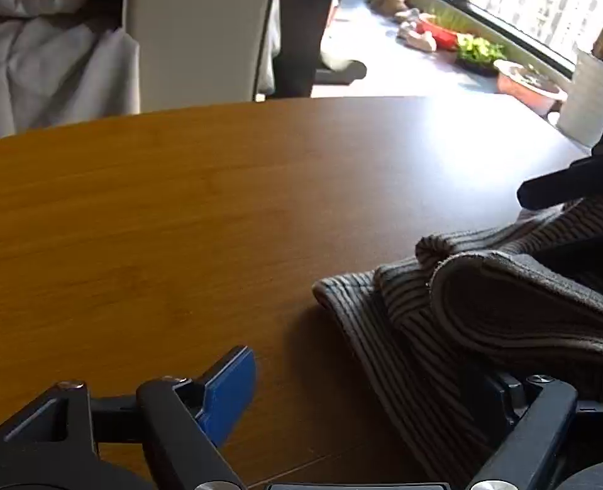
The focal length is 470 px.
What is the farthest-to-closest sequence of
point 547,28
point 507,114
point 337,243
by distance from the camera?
point 547,28 > point 507,114 > point 337,243

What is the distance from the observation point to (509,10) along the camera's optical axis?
7.612 ft

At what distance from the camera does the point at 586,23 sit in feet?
6.172

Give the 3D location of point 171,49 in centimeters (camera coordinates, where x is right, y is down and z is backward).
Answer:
(-20.7, -29.9, -66.7)

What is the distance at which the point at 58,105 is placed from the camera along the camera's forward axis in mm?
627

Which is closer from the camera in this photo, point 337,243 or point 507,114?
point 337,243

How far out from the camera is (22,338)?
17.3cm

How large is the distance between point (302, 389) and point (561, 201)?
160 mm

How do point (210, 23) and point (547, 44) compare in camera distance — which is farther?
point (547, 44)

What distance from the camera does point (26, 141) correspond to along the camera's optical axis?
27.4cm

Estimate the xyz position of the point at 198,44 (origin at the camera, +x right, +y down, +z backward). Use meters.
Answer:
(-0.167, -0.311, -0.680)

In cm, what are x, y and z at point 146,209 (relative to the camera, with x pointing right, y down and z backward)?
(-8.4, -1.9, -24.4)

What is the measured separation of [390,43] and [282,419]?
246.8cm

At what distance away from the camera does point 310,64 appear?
139.6 cm

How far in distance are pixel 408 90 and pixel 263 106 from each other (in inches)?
65.16

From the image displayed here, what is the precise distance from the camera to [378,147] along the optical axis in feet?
1.088

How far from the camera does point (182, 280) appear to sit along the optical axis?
214 mm

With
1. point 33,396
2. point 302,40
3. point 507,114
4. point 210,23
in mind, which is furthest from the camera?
point 302,40

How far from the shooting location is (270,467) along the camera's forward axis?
0.155 metres

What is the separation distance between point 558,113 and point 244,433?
2.041 meters

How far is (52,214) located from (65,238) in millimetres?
22

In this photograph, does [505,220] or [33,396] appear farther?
[505,220]

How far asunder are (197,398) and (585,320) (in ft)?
0.356
